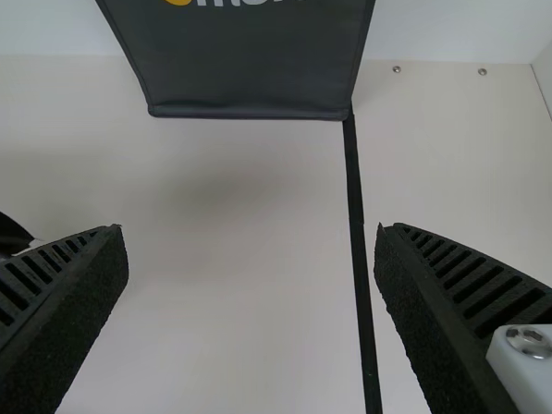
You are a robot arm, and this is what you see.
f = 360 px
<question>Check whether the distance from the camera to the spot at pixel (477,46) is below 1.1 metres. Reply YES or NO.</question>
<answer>YES</answer>
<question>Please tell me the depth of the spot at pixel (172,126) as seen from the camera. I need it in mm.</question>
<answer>525 millimetres, roughly.</answer>
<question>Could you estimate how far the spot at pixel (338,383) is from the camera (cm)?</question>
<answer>38.5 centimetres from the camera.</answer>
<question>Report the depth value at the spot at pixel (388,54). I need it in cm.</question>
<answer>I'd say 57.8 centimetres.</answer>
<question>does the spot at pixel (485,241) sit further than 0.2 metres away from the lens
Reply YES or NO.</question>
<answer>YES</answer>
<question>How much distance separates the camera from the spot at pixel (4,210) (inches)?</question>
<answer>It's 18.3 inches away.</answer>
